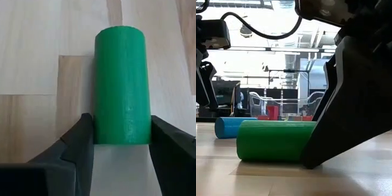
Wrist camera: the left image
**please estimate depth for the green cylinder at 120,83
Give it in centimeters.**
9.1 cm

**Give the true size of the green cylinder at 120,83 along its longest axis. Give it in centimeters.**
5.8 cm

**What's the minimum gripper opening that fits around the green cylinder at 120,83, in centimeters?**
2.7 cm

